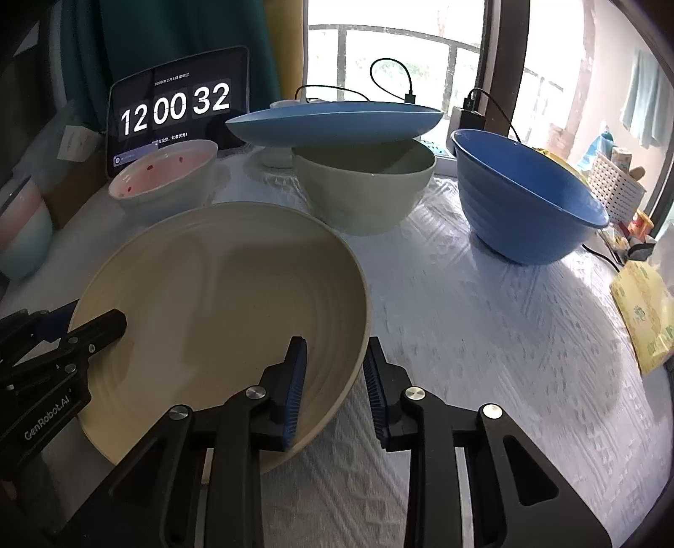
### Is the spot at 498,91 further back in the scene than the spot at 418,291? Answer in JSON.
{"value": true}

### Depth to the spot at 266,139, please. I need it in millimetres. Answer in JSON.
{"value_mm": 154}

### Out of the spot at 407,63 and the spot at 382,326, which one is the farther away? Answer in JSON.
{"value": "spot at 407,63"}

### How far is the spot at 407,63 to the spot at 418,291? I need it in millimetres. Answer in JSON.
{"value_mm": 1891}

